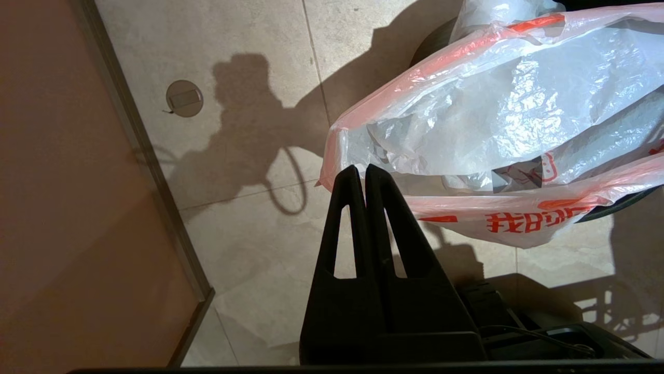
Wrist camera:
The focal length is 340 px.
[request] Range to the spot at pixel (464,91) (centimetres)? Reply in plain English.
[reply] Along the camera's viewing axis, the spot at pixel (464,91) is 23.2 centimetres out.
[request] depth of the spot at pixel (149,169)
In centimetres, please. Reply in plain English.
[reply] The depth of the spot at pixel (149,169) is 56.0 centimetres.
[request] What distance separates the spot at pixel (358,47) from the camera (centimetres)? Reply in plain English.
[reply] The z-distance from the camera to the spot at pixel (358,47) is 54.0 centimetres.
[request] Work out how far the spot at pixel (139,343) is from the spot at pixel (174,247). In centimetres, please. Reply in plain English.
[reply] The 3D distance between the spot at pixel (139,343) and the spot at pixel (174,247) comes to 17.1 centimetres.
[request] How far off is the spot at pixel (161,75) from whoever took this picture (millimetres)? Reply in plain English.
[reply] The spot at pixel (161,75) lies at roughly 558 millimetres from the camera.
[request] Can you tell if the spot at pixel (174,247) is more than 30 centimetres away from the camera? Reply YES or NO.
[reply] YES
